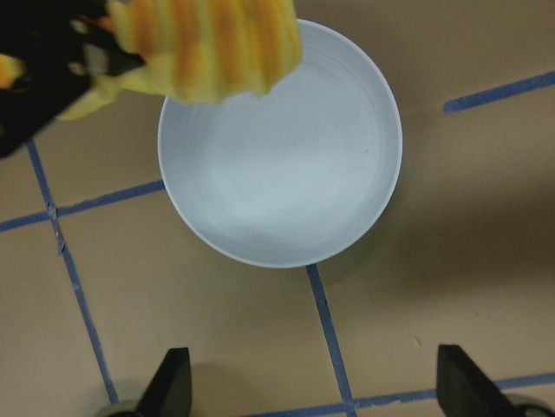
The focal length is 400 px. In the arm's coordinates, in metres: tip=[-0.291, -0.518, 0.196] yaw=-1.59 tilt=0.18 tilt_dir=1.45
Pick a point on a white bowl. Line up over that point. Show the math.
White bowl: pixel (280, 178)
Spot straight below the gripper: (335, 254)
Offset right in the picture ≈ -0.046 m
Offset up in the picture ≈ 0.067 m
Picture right, in the arm's axes = (cos(yaw), sin(yaw)) = (cos(-1.59), sin(-1.59)) = (-0.019, -1.000)
Picture up, in the arm's axes = (-sin(yaw), cos(yaw)) = (1.000, -0.019)
Move = offset right × picture right + offset up × picture up = -0.046 × (-0.019, -1.000) + 0.067 × (1.000, -0.019) = (0.068, 0.045) m
New position = tip + move = (-0.291, -0.518) + (0.068, 0.045) = (-0.223, -0.473) m
Distance to move = √(0.068² + 0.045²) = 0.082 m
Lined up before moving (within 0.02 m)? 0.082 ≥ 0.02, so no
